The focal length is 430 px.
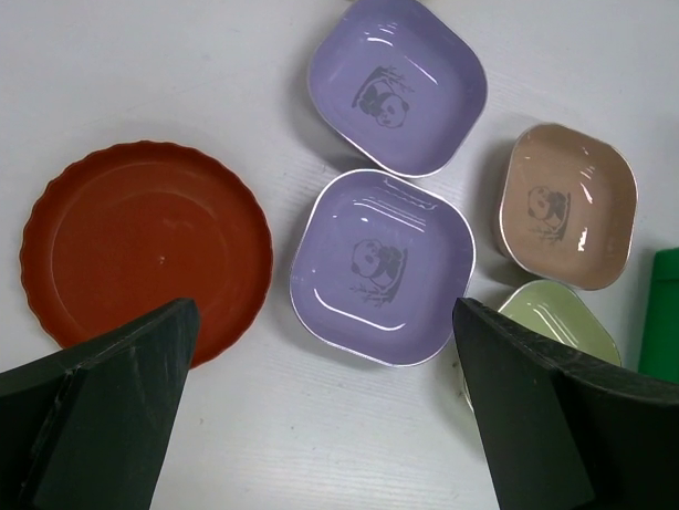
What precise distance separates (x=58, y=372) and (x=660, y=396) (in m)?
0.105

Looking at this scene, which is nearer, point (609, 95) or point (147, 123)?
point (147, 123)

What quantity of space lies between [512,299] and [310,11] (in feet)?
1.021

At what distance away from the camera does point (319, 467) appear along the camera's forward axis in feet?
1.140

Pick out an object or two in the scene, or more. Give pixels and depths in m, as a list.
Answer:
- lavender plate [382,264]: 0.375 m

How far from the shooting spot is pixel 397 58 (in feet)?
1.292

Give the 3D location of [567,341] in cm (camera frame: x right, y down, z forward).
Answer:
(21.9, 8.3, 41.2)

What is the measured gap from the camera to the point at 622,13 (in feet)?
1.553

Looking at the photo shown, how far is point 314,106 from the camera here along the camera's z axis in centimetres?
37.4

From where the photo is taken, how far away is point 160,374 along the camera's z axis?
0.120 metres

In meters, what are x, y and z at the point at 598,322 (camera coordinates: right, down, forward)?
(0.239, 0.062, 0.394)

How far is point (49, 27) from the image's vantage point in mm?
326

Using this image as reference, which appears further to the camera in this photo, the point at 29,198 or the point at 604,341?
the point at 604,341

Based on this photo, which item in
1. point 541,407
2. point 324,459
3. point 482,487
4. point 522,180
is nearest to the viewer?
point 541,407

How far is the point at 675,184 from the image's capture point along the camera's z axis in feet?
1.541

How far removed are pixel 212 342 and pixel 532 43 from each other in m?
0.421

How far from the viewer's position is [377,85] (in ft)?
1.274

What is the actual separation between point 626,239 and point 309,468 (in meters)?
0.357
